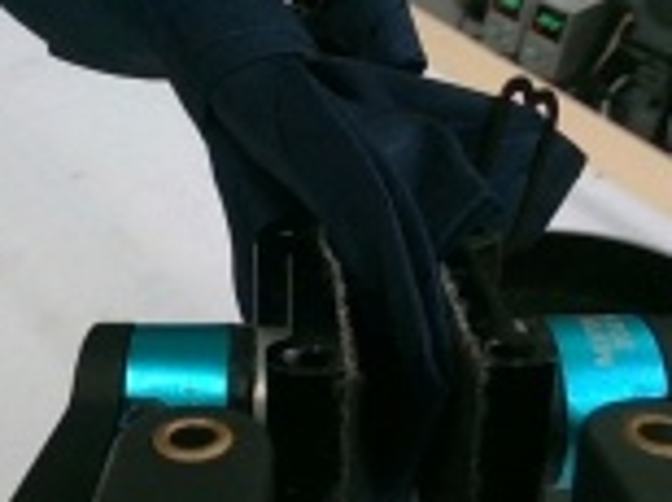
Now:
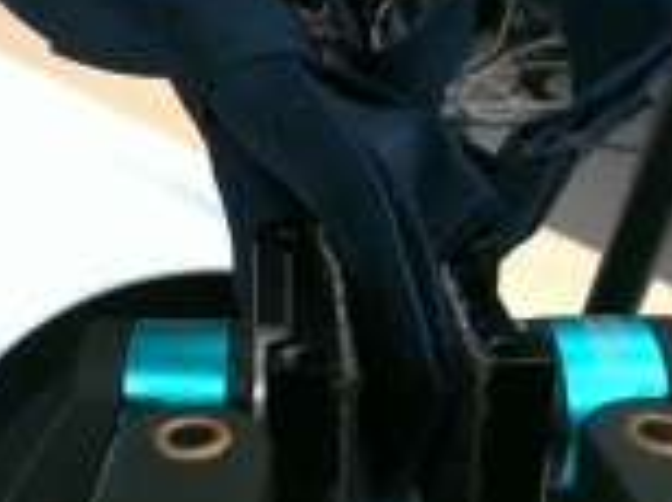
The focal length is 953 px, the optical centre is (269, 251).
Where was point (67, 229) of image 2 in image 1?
hidden
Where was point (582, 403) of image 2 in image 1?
on the gripper
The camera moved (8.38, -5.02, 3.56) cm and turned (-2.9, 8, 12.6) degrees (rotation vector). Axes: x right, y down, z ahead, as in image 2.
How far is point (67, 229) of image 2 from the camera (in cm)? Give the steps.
Same point in image 1: hidden, so can't triangulate
Depth by eye ~ 37.3 cm
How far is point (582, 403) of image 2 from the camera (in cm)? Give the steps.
Same point in image 1: it moves with the camera, so can't triangulate
Depth by eye ~ 8.3 cm
